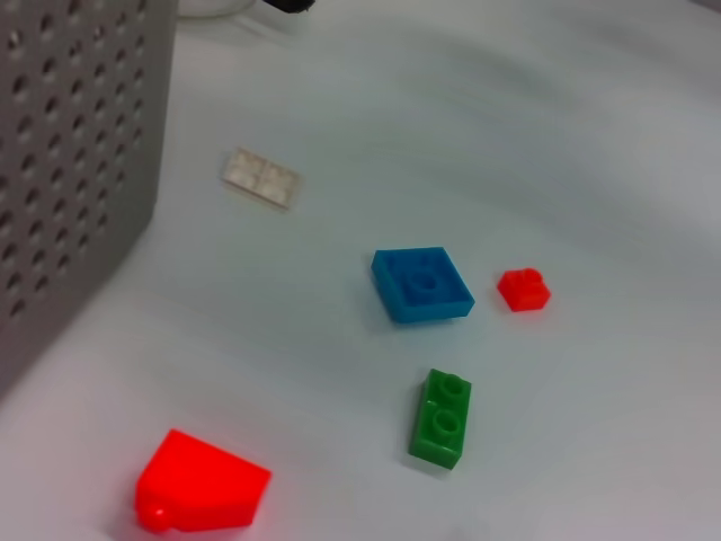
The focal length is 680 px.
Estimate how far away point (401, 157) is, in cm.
35.0
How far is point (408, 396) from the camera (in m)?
0.24
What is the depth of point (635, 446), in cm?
25.5
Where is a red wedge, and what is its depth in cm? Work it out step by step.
Position in the image: (201, 481)
Opposite edges: (142, 472), (253, 517)
Span in pixels = √((253 - 142)² + (517 - 472)²) = 120 px
Physical span ≈ 3.3 cm
Distance from the camera = focal length × physical span / span in pixels = 680 × 3.3 / 120 = 18.7 cm
